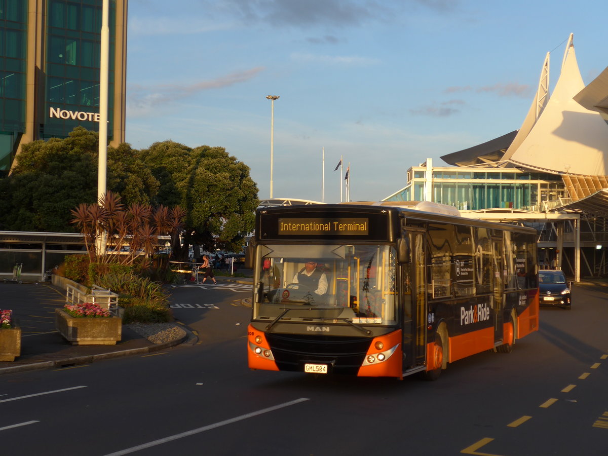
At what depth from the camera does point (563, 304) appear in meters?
28.0

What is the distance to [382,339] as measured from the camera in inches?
392

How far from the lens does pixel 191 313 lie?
24.2 metres

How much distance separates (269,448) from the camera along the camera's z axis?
23.1ft

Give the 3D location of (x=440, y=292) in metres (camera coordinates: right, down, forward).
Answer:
(2.27, 1.07, 11.77)

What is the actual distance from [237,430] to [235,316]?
16.0m

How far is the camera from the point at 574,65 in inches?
3130

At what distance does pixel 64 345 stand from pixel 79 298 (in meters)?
4.10

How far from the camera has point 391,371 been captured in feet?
32.9

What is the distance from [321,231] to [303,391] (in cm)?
241

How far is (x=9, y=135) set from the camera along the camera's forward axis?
5431 centimetres

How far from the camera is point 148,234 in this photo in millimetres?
27047

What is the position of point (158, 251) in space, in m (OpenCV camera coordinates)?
(-7.81, 1.24, 38.00)

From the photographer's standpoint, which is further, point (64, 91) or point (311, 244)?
point (64, 91)

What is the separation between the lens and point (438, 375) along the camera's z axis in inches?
465

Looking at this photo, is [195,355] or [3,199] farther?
[3,199]

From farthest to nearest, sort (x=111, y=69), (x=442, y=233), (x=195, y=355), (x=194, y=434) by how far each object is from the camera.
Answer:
1. (x=111, y=69)
2. (x=195, y=355)
3. (x=442, y=233)
4. (x=194, y=434)

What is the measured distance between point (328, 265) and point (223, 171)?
130 feet

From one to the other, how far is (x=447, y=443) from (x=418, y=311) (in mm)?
3655

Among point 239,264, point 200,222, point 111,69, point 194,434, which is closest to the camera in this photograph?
point 194,434

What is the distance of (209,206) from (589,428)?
4179 cm

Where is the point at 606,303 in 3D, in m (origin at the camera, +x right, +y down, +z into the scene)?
(14.13, 3.51, 32.94)

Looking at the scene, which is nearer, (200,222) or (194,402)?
(194,402)
